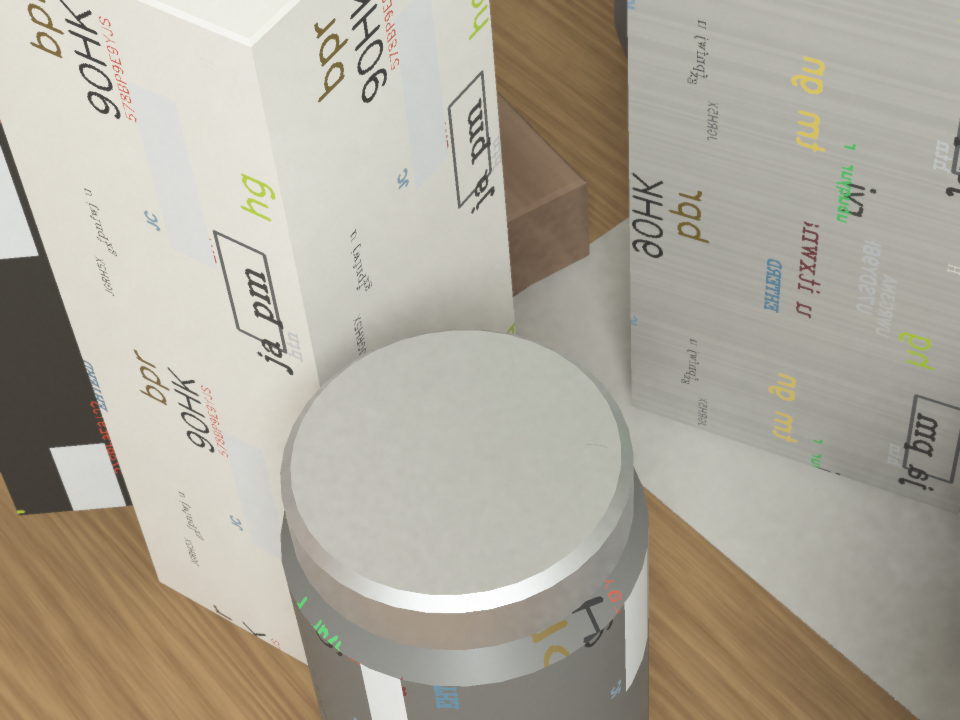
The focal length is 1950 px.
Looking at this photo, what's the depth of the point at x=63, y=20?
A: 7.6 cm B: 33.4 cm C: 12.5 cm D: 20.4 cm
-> B
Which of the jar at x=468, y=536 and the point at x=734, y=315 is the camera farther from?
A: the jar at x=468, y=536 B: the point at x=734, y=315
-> B
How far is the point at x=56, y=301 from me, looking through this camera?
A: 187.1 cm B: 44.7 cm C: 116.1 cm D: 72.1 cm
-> B
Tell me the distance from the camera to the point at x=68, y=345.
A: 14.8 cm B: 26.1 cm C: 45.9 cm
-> C
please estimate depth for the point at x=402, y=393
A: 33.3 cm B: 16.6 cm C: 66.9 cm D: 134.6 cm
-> A
